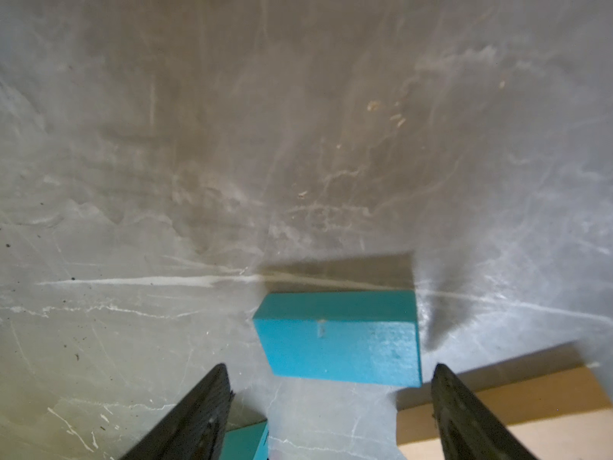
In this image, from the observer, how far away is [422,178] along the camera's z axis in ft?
0.252

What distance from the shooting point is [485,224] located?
0.251ft

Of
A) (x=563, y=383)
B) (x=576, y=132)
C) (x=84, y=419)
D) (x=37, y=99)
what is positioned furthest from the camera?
(x=84, y=419)

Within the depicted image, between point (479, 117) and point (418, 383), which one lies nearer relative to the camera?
point (479, 117)

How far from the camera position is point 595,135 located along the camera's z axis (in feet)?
0.198

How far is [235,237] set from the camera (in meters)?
0.107

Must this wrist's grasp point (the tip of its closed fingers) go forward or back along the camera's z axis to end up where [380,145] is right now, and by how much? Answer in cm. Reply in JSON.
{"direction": "back", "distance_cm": 1.8}

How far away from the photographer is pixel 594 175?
0.064m

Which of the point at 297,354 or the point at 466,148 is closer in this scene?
the point at 466,148

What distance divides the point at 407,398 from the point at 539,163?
0.338 feet

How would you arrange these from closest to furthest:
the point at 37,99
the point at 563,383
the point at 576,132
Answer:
1. the point at 576,132
2. the point at 563,383
3. the point at 37,99

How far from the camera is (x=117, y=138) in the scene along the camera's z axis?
0.341ft

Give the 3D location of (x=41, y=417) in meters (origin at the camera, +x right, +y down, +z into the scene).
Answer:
(-0.258, 0.171, 0.265)

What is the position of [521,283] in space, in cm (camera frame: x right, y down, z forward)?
(7.0, 1.6, 8.0)

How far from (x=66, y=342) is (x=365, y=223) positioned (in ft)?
0.730

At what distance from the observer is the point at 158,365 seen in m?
0.165

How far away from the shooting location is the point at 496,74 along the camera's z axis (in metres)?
0.062

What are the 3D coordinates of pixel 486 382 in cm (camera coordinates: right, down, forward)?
(7.2, 5.7, 9.9)

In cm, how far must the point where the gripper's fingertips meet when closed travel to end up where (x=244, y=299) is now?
4.7

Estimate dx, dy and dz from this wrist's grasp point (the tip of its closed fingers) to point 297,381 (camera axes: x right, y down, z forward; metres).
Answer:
(-0.010, 0.021, 0.036)

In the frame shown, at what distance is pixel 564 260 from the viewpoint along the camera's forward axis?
74 mm

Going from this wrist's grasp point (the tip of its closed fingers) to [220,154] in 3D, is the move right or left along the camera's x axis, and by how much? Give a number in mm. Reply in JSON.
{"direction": "left", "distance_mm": 36}

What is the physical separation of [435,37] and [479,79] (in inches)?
0.59

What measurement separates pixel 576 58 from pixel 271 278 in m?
0.109

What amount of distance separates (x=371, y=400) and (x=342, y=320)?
6.1 cm

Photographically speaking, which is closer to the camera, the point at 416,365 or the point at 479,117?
the point at 479,117

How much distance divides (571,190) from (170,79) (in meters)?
0.125
